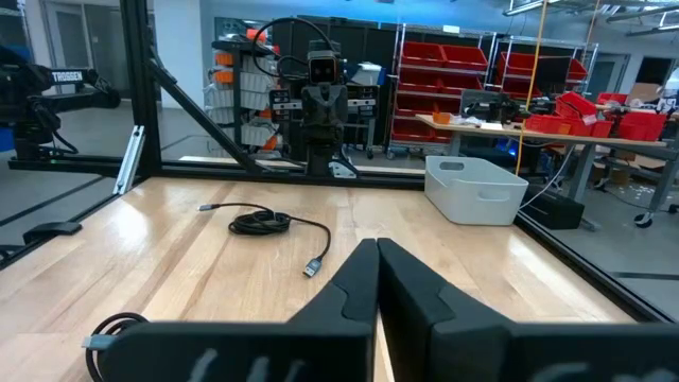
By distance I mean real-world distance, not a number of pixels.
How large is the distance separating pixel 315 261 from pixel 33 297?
0.292 m

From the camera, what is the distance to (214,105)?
267.5 centimetres

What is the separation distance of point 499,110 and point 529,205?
2.933 feet

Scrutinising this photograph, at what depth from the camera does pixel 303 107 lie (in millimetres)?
561

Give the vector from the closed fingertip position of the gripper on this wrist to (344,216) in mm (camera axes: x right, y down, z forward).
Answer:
(-5, 23, 490)

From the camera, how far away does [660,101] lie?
2781 mm

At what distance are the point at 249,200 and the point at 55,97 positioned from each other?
494 millimetres

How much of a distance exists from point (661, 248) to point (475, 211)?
3029 mm

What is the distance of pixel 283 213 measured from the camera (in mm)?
555

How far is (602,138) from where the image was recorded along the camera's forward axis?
2.576m

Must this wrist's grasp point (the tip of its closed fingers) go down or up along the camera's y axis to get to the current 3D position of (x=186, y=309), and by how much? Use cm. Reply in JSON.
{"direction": "down", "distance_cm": 9.8}

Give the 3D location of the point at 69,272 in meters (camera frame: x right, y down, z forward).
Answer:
(-0.307, 0.089, 0.385)

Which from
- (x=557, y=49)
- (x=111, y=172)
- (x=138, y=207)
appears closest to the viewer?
(x=138, y=207)

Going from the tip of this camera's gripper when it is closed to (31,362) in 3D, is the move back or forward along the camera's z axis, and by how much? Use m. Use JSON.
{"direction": "forward", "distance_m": 0.162}

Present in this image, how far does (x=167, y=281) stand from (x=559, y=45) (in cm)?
552.7

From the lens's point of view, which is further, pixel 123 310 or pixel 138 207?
pixel 138 207

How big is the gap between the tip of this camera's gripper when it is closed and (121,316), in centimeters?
31.5

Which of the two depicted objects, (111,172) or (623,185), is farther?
(623,185)

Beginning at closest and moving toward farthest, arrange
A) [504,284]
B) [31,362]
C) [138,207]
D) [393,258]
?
[393,258] → [31,362] → [504,284] → [138,207]

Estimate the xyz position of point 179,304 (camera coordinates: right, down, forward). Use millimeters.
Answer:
(-165, 113, 350)

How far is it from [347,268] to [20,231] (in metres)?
0.610

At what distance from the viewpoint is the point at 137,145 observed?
664 millimetres

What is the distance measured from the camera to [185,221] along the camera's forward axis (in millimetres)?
532

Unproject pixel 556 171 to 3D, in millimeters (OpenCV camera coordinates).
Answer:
(2117, -213, 3355)

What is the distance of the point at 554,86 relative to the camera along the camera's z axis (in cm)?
354.1

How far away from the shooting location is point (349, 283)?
0.240 ft

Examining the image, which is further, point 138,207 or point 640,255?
point 640,255
